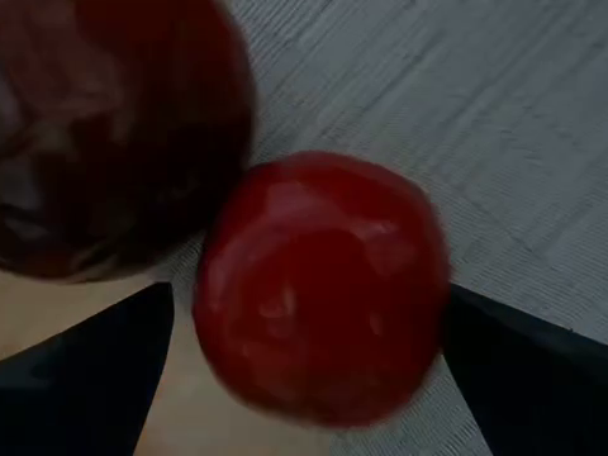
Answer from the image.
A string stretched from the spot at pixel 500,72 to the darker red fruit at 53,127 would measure 0.129 m.
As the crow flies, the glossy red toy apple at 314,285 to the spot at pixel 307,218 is 0.014 m.
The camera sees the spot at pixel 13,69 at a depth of 0.066 m.
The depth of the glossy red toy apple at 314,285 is 0.086 m.
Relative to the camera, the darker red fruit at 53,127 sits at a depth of 0.069 m.
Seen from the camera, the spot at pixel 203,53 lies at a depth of 0.085 m.
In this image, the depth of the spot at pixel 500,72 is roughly 0.135 m.
